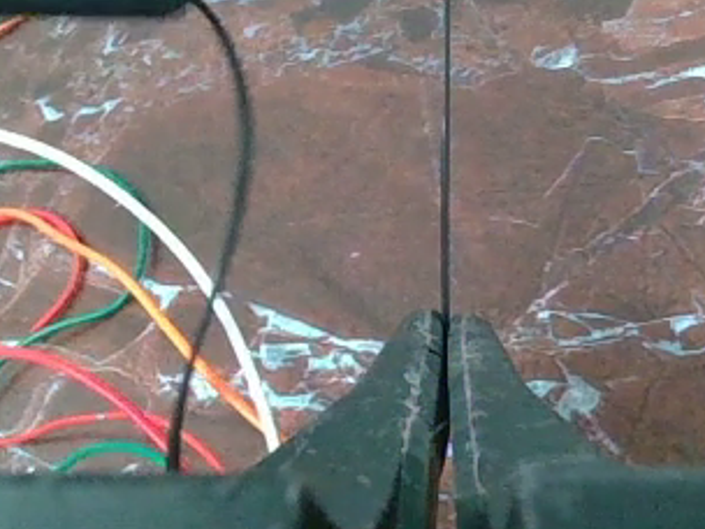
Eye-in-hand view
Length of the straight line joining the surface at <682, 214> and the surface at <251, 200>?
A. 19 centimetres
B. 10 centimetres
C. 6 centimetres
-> B. 10 centimetres
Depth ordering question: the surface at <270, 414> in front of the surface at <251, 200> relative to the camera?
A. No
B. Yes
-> B. Yes
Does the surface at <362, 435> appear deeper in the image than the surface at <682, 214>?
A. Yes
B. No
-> B. No
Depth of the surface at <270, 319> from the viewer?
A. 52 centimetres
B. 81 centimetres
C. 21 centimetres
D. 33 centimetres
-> C. 21 centimetres
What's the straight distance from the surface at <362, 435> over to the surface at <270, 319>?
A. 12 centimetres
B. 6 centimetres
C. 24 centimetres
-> A. 12 centimetres
